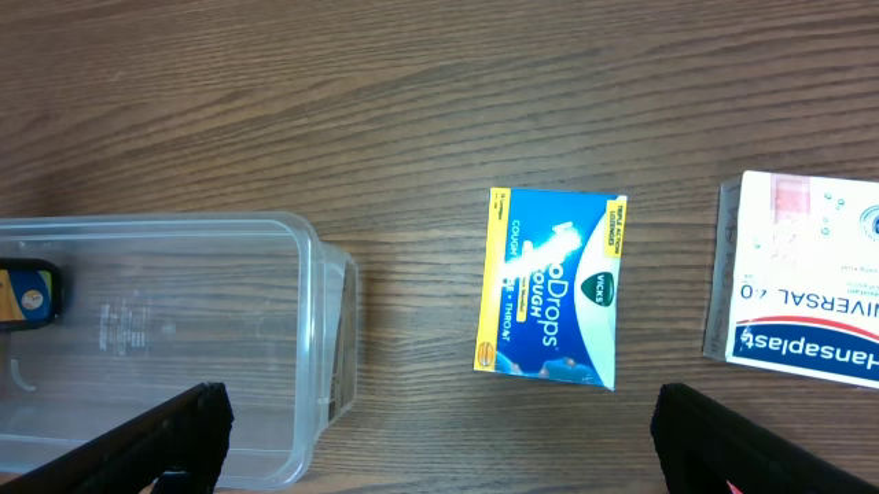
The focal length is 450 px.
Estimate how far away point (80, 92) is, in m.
0.376
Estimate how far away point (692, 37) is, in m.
0.294
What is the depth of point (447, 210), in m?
0.310
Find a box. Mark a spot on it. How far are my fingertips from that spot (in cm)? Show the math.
Where the fingertips would meet: pixel (434, 408), depth ≈ 9.5 cm
Box: pixel (554, 246), depth ≈ 26.5 cm
Ahead = object depth - fingertip depth = 26.5 - 9.5 = 17.0 cm
Right of the fingertips ≈ 7.1 cm
Down from the fingertips ≈ -3.4 cm
Distance = √(ahead² + right² + down²) = √(17.0² + 7.1² + (-3.4)²) = 18.7 cm
